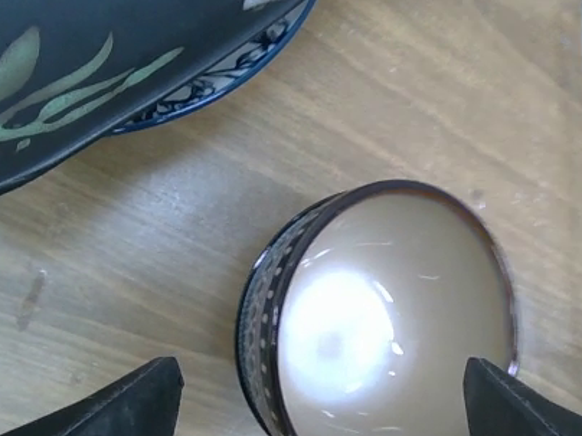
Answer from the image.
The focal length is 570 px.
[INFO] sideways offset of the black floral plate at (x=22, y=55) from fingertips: Left by 8.9 centimetres.
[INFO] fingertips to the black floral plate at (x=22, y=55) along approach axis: 8.1 centimetres.
